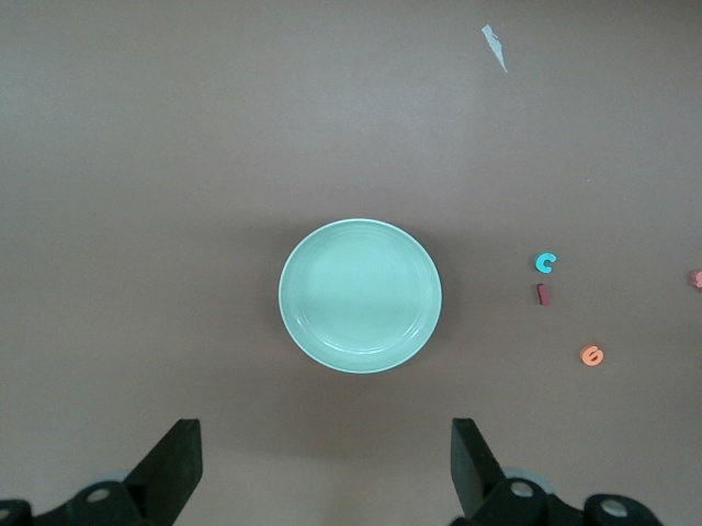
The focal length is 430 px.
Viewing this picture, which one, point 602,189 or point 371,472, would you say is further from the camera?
point 371,472

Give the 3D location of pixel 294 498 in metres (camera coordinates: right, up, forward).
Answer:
(-0.088, -0.340, 0.622)

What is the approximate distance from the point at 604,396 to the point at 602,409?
2.0cm

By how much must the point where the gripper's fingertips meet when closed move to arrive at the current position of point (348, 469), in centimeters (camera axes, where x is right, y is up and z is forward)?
(0.2, -22.7, 44.1)

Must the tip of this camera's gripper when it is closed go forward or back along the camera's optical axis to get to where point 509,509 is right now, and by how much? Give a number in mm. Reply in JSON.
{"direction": "back", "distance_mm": 67}

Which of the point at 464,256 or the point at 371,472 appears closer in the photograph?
the point at 464,256

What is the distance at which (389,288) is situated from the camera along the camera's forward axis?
532 millimetres

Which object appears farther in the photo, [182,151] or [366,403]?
[366,403]

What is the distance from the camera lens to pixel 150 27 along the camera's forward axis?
479 mm

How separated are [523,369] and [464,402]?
89mm

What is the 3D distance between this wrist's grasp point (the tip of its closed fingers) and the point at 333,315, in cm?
38.1

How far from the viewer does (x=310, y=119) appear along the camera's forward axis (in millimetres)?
494

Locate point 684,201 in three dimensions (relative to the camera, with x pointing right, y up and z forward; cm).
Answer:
(38.7, 7.8, 49.3)

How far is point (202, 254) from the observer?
1.773ft

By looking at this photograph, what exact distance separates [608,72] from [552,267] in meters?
0.226

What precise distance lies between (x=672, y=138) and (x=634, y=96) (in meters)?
0.066

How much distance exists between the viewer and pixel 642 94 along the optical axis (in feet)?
1.537

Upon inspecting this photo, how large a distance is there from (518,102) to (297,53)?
0.837 ft

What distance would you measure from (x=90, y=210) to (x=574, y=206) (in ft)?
1.956

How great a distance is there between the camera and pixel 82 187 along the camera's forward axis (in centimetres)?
52.8

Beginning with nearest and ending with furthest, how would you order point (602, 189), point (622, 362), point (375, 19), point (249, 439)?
point (375, 19)
point (602, 189)
point (622, 362)
point (249, 439)

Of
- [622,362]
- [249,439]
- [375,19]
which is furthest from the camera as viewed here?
[249,439]

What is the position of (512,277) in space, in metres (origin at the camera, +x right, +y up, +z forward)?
(0.196, -0.012, 0.526)

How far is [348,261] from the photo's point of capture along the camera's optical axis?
52.7 cm

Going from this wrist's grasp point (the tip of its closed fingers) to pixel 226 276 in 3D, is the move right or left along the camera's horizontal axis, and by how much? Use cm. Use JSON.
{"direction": "left", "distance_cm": 15.4}

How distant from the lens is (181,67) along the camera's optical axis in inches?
19.18

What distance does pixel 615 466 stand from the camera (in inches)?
22.88
